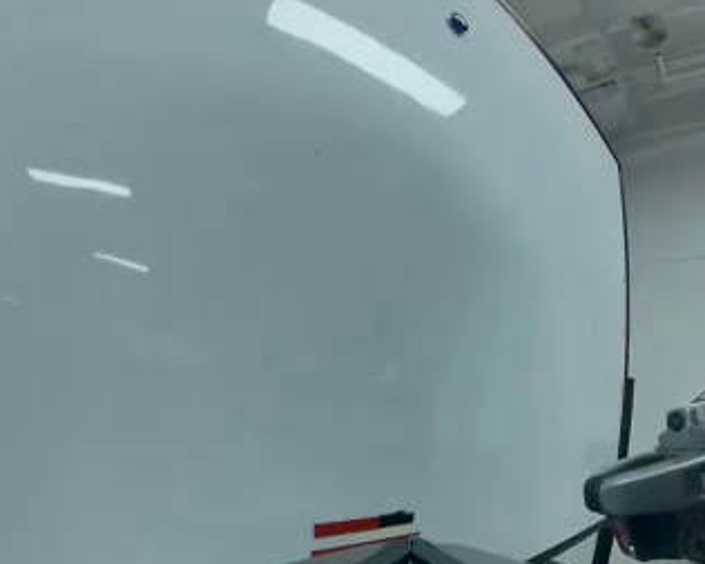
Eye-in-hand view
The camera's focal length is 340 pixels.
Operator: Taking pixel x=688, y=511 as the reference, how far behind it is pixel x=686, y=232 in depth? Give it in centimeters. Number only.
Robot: 149.6
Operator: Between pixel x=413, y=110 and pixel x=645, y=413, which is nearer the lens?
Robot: pixel x=413, y=110
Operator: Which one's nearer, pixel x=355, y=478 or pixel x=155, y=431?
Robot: pixel x=155, y=431
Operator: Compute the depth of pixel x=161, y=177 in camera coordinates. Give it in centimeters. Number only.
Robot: 19.6
